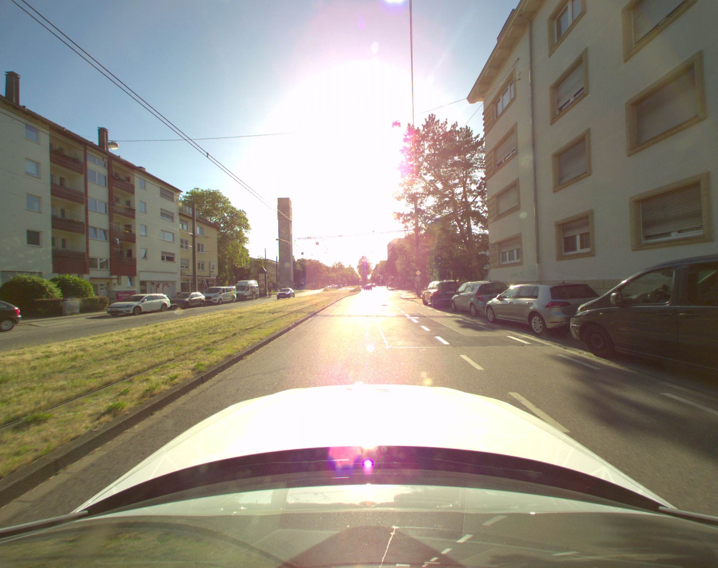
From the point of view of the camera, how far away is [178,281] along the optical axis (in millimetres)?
37435

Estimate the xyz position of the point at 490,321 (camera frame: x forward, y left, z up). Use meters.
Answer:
(10.26, -4.84, -1.46)

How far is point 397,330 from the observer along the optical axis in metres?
8.73

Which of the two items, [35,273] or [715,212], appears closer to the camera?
[715,212]

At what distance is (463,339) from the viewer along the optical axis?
280 inches

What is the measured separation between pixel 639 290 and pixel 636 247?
5.99 m

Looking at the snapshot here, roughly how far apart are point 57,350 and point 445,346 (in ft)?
29.2

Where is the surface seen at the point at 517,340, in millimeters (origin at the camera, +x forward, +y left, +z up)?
(6946, -3954, -1489)

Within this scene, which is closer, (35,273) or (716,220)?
(716,220)

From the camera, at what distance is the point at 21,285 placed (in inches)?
720

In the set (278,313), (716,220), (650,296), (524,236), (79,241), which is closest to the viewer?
(650,296)

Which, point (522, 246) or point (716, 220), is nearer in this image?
point (716, 220)

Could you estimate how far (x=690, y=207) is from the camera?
24.5ft

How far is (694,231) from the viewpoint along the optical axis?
293 inches

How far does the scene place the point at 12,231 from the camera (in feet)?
65.3

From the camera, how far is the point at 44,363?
501 cm

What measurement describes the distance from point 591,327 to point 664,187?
6002 mm

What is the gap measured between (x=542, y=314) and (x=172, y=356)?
9002 millimetres

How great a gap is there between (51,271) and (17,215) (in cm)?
461

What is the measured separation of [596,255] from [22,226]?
36553 mm

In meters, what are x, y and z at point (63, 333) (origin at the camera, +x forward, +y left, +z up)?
(11.15, 12.48, -2.07)

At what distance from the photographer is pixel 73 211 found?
2517cm

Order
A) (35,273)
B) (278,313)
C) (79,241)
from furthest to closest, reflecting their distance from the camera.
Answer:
(79,241), (35,273), (278,313)
